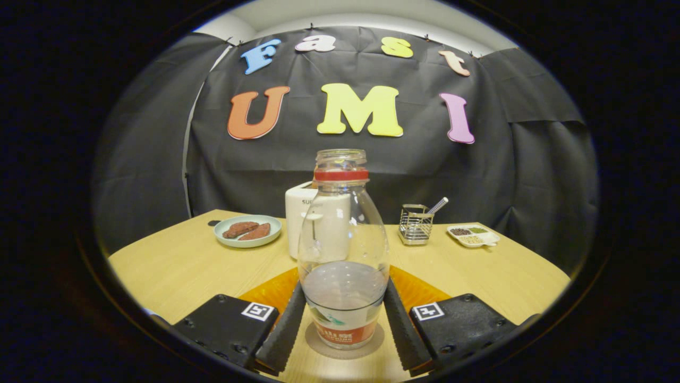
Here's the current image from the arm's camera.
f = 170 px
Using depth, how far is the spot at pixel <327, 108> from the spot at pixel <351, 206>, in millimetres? They're about 707 millimetres apart.
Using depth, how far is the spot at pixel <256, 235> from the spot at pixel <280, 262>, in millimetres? They're about 137 millimetres apart.
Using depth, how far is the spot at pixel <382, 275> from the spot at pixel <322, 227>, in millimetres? They're about 50 millimetres apart.
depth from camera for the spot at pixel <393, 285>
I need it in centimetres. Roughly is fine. The camera is 10 centimetres from the spot at pixel <393, 285>.
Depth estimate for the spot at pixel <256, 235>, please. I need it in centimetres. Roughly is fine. Looks like 41 centimetres.
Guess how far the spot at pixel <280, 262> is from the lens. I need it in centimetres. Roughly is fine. It's about 33 centimetres away.
